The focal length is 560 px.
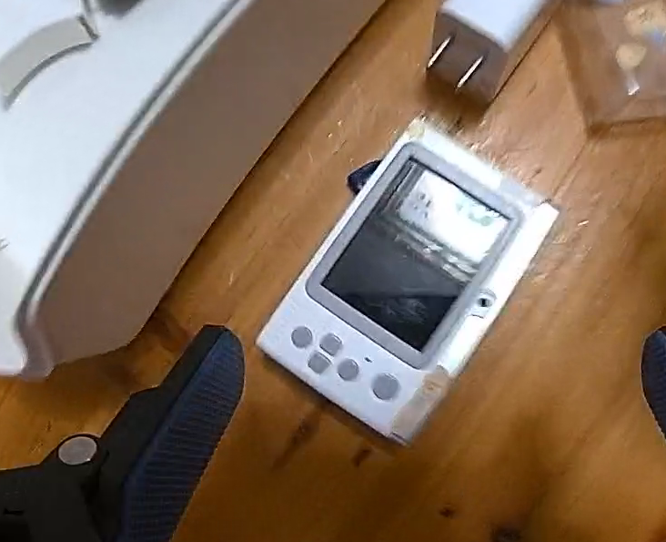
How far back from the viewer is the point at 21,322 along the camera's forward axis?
117 millimetres

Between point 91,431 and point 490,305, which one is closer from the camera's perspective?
point 490,305

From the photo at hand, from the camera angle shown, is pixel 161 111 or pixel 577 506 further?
pixel 577 506

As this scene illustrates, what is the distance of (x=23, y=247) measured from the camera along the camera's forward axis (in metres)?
0.205

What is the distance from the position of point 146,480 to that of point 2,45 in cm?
20.3

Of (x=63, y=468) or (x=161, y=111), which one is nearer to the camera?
(x=63, y=468)

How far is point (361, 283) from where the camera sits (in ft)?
0.538

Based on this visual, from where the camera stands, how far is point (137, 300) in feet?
0.574

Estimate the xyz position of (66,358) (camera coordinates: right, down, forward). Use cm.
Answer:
(-7.8, 2.7, 14.9)

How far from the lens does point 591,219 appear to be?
0.182m

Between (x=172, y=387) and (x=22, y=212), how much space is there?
156 millimetres

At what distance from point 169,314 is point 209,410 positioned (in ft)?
0.323

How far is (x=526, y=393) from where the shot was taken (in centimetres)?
17.8

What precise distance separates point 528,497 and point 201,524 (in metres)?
0.115

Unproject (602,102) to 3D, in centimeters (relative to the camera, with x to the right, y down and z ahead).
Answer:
(9.5, -5.9, 17.5)

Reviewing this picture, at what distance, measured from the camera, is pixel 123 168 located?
0.392 ft

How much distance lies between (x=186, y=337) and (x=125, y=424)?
10.8cm

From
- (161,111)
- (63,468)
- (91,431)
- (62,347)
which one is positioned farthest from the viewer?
(91,431)

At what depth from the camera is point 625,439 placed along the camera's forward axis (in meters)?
0.171

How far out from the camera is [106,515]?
7.3 centimetres

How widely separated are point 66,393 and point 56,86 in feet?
0.413

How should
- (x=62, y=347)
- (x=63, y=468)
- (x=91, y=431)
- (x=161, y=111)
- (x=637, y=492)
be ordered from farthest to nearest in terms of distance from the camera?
(x=91, y=431) > (x=637, y=492) > (x=62, y=347) > (x=161, y=111) > (x=63, y=468)

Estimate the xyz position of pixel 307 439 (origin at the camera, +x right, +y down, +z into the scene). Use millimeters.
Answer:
(-10, 57, 185)
